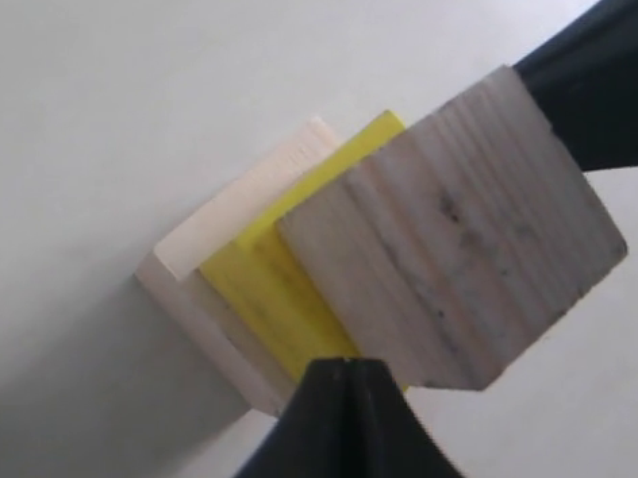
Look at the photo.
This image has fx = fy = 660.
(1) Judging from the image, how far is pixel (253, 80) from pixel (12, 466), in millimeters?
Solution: about 194 millimeters
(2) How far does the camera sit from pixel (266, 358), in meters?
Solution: about 0.221 meters
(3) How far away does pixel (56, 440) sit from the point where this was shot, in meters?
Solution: about 0.272 meters
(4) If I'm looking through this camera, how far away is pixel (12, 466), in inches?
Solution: about 10.5 inches
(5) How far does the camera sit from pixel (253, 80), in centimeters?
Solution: about 32.2 centimeters
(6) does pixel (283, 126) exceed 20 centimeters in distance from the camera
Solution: yes
